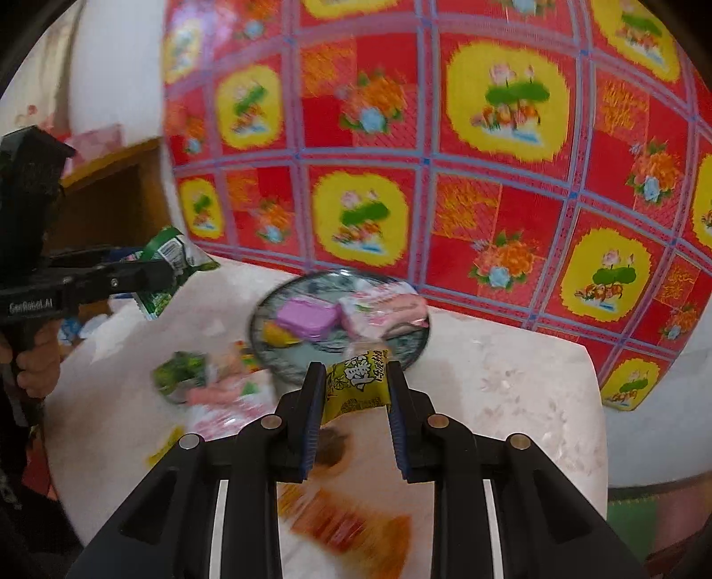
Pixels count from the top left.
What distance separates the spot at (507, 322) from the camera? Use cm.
28.6 centimetres.
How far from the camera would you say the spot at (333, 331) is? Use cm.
26.3 centimetres.
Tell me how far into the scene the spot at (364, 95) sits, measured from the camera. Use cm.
21.1 centimetres.
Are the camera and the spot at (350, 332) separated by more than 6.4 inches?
Yes.
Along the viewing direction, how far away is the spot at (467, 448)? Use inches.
2.5 inches.
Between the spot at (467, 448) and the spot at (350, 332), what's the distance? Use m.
0.180 metres.
